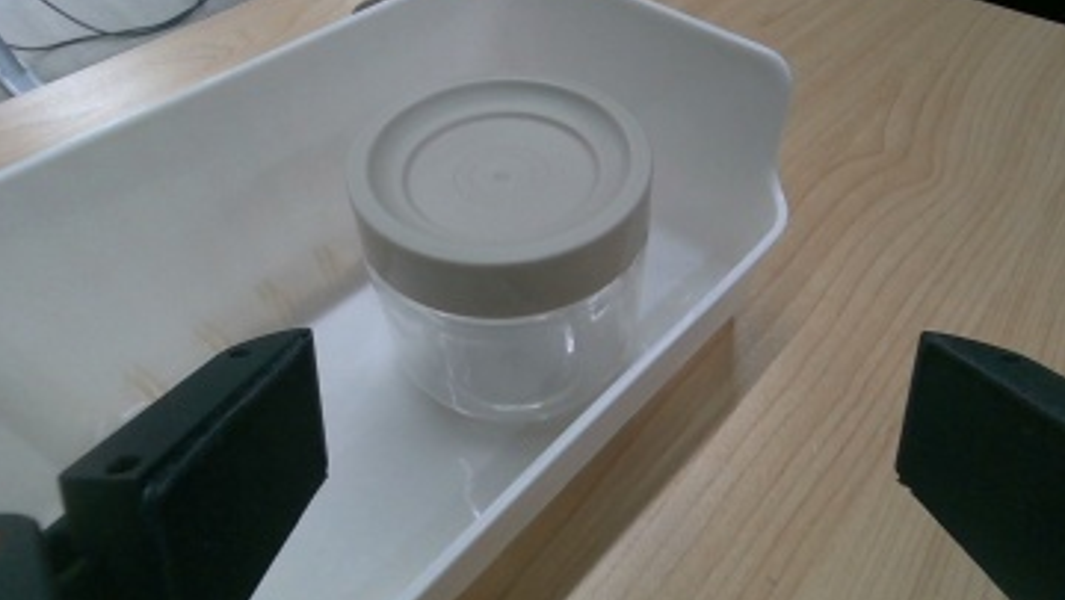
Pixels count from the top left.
I want to know how far the white plastic tray is from the camera. Round it. Answer: Roughly 20 centimeters.
Is the round lid small enough across to fit a 4 centimeters opening? Answer yes or no. Answer: No.
What depth would a depth sensor at the camera report for the round lid? Round it. Answer: Roughly 17 centimeters.
